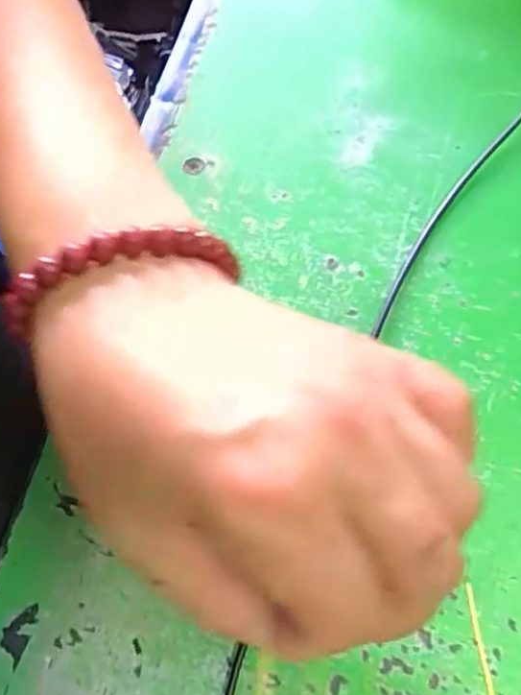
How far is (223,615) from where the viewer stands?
0.566 ft

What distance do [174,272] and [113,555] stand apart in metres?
0.113

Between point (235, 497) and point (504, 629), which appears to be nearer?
point (235, 497)

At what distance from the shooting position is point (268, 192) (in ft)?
0.939

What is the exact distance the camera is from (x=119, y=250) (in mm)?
171

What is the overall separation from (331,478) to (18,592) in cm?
14.3

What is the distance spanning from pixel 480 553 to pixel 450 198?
0.472 ft

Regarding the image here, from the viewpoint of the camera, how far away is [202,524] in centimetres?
14.5

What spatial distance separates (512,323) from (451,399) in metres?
0.100

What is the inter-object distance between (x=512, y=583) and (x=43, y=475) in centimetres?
16.9

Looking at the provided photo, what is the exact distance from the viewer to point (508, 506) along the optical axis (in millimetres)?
230

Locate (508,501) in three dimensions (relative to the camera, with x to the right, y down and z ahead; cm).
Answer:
(8.6, 5.4, 23.1)

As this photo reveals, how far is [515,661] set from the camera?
21.1 centimetres

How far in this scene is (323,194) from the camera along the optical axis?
287 mm

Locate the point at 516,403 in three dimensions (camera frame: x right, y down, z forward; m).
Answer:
(0.094, 0.021, 0.244)

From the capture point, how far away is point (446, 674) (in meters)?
0.211

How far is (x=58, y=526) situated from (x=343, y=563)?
131mm

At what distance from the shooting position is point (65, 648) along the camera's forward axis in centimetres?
22.0

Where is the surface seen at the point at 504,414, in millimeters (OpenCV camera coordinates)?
(89, 24, 243)

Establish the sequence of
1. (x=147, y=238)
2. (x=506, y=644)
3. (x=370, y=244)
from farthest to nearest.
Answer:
(x=370, y=244) → (x=506, y=644) → (x=147, y=238)

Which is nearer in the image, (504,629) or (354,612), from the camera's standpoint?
(354,612)

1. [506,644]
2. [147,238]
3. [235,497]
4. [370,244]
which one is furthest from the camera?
[370,244]

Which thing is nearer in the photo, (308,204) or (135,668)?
(135,668)
